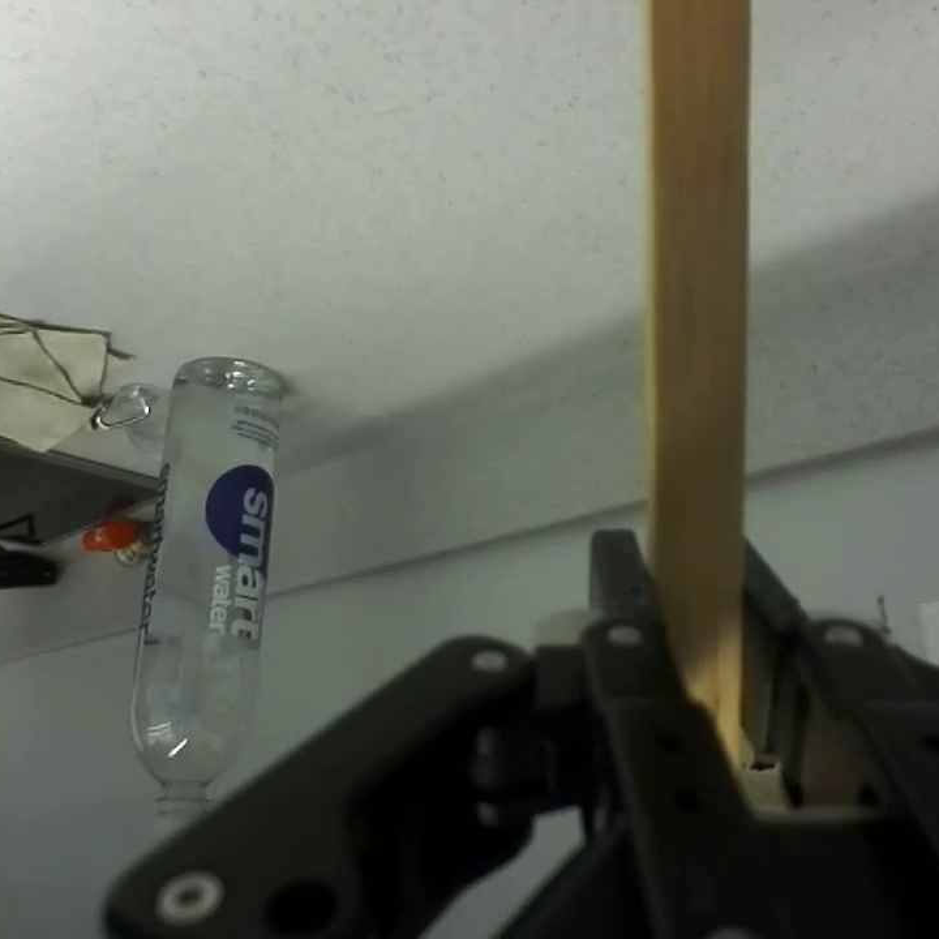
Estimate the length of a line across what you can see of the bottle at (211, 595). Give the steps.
True span ≈ 6.9 cm
Endpoints: (146, 588), (264, 601)
Span in the image = √((264 - 146)² + (601 - 588)²) = 119 px
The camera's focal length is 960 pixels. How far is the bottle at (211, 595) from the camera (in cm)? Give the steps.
Depth = focal length · true span / span in the image = 960 · 6.9 / 119 = 55.7 cm
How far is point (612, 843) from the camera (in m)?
0.09
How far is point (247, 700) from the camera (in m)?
0.58
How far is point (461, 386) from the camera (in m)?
0.65
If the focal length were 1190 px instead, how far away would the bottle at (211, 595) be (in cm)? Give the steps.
Depth = focal length · true span / span in the image = 1190 · 6.9 / 119 = 69.0 cm
